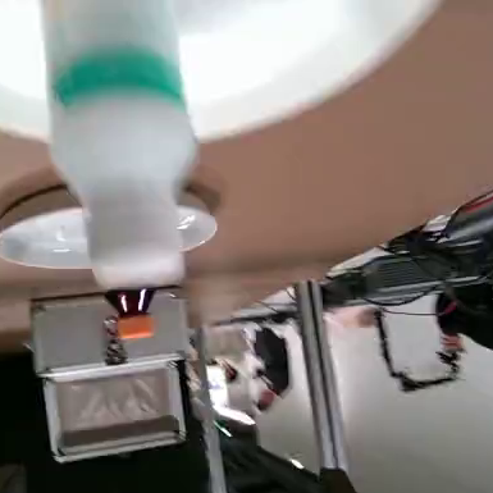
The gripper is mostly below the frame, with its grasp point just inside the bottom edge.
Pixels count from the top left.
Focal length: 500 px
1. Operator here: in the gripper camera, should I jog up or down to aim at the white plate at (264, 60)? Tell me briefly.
Up.
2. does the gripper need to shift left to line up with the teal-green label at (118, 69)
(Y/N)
Y.
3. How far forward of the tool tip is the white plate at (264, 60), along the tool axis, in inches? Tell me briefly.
2.7 inches from the fingertips.
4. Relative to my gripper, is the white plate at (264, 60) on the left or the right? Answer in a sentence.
It's right for the white plate at (264, 60).
